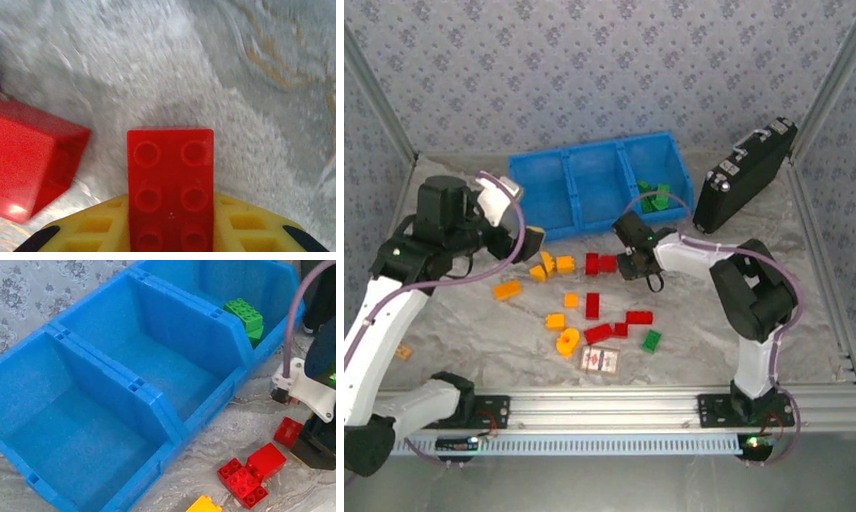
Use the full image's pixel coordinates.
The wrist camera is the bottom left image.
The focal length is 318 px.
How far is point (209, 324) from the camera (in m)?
0.430
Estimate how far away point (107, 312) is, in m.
0.482
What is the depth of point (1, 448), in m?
0.333
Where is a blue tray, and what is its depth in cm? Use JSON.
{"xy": [169, 415], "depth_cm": 37.2}
